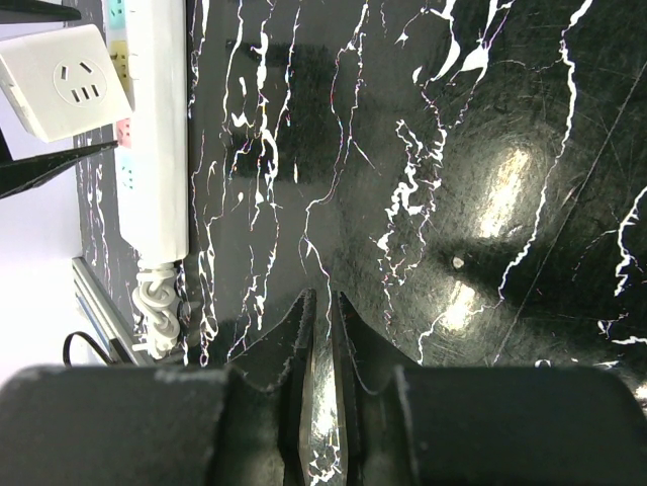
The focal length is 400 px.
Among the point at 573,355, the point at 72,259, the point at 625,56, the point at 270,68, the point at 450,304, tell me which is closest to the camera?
the point at 625,56

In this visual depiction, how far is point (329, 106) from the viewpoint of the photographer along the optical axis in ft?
0.625

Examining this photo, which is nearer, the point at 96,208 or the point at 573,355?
the point at 573,355

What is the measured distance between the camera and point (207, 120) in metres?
0.273

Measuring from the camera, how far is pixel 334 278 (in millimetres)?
210

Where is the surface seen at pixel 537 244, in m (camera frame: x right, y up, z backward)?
(0.071, 0.001, -0.134)

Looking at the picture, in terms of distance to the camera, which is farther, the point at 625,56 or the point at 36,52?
the point at 36,52

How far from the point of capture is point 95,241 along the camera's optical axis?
0.544m

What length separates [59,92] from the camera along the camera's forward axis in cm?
24.6

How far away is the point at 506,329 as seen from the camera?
0.147 m

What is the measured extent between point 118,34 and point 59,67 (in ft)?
0.170

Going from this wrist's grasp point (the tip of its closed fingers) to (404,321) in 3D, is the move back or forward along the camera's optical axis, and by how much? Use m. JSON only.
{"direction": "forward", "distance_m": 0.031}

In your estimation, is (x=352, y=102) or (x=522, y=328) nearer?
(x=522, y=328)

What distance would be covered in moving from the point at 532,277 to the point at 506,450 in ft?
0.399

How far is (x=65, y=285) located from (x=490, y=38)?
773 mm

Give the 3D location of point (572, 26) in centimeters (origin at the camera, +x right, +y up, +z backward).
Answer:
(7.3, 6.5, -11.6)

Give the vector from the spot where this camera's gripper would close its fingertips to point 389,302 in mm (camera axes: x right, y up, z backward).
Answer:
(31, -6, -36)

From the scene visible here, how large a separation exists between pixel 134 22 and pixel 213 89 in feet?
0.225

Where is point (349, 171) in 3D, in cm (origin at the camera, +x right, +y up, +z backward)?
(1.0, 3.6, -18.9)

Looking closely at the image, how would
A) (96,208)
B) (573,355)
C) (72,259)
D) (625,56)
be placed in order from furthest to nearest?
1. (72,259)
2. (96,208)
3. (573,355)
4. (625,56)

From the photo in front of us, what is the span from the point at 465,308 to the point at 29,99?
27.2 cm

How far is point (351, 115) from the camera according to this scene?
0.182 m

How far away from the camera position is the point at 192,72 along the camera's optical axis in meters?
0.276

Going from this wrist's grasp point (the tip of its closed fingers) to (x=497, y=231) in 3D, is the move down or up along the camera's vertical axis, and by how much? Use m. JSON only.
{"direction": "up", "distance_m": 0.025}

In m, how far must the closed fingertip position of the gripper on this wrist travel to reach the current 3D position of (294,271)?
0.085

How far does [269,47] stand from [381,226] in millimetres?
119

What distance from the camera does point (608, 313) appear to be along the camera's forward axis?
122mm
